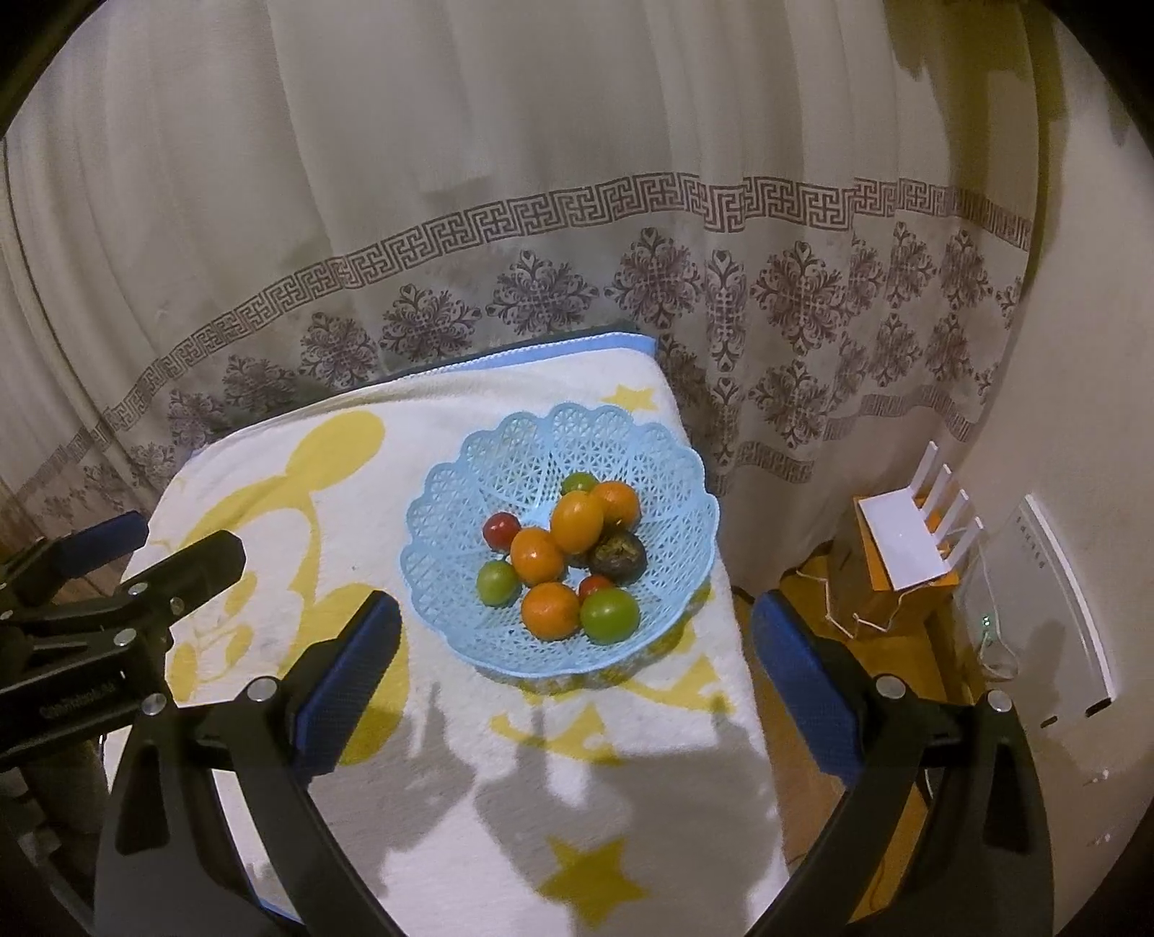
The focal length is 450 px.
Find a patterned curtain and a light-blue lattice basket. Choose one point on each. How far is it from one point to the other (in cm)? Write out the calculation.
Patterned curtain: at (650, 217), depth ~ 45.9 cm
Light-blue lattice basket: at (462, 462), depth ~ 34.5 cm
Offset in the image plane ~ 34.5 cm
Depth offset = 45.9 - 34.5 = 11.4 cm
Total distance = sqrt(offset in the image plane**2 + depth offset**2) = sqrt(34.5**2 + 11.4**2) = 36.3 cm
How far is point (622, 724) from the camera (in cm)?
23.4
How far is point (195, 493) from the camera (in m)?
0.483
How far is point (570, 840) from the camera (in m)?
0.186
